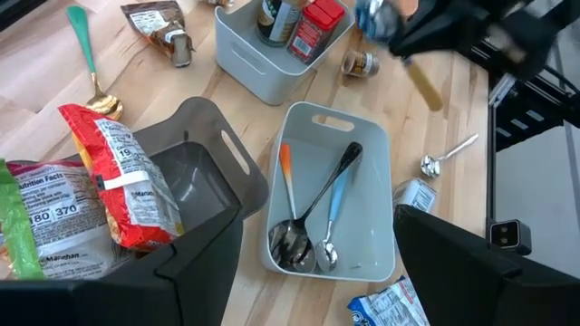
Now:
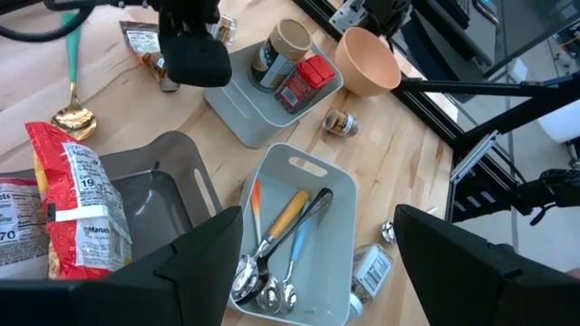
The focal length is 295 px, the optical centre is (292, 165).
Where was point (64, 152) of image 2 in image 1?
[98, 128]
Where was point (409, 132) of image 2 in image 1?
[435, 61]
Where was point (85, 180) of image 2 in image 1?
[122, 150]
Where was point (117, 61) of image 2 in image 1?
[127, 44]
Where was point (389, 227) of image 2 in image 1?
[427, 163]
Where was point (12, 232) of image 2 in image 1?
[73, 206]
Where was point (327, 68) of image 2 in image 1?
[335, 6]
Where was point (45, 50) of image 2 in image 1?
[62, 46]
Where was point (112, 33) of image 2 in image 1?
[117, 19]
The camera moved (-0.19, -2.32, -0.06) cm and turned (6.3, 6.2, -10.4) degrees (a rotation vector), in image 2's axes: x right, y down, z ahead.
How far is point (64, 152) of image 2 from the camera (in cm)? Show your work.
In image 1: (98, 128)
Lens distortion: small
With the camera's turn undone = (98, 128) rotated by (-6.3, -6.2, 10.4) degrees = (60, 119)
Parallax in y = 119 - 152 = -33 px
Pixels from centre = 119 - 165 = -46 px
Depth = (focal length · move down - pixels from centre · move ahead) / parallax = (295 · (-2.32) - (-46) · (-0.06)) / (-33) = (-684.4 - 2.76) / (-33) = -687.16 / (-33) = 20.8 cm
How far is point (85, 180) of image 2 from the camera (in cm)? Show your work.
In image 1: (122, 150)
Lens distortion: small
With the camera's turn undone = (122, 150) rotated by (-6.3, -6.2, 10.4) degrees = (81, 147)
Parallax in y = 147 - 180 = -33 px
Pixels from centre = 147 - 165 = -18 px
Depth = (focal length · move down - pixels from centre · move ahead) / parallax = (295 · (-2.32) - (-18) · (-0.06)) / (-33) = (-684.4 - 1.08) / (-33) = -685.48 / (-33) = 20.8 cm
